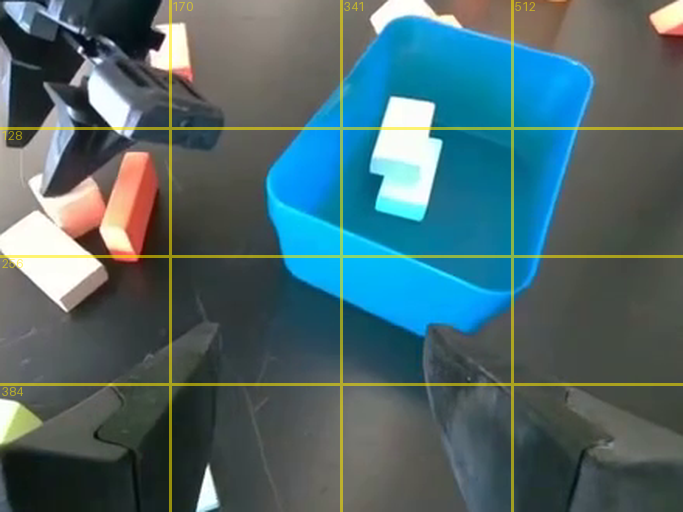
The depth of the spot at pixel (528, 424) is 0.074 metres.
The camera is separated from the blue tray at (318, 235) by 0.232 metres.
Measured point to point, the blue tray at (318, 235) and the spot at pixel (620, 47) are 0.364 metres apart.
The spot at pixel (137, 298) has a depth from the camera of 0.263 metres.
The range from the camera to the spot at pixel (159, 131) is 0.209 metres.
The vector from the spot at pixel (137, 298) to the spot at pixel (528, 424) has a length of 0.234 metres.
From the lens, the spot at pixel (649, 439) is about 0.065 metres away.
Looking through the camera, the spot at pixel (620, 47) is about 0.448 metres away.
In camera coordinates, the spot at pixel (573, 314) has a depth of 0.284 metres.
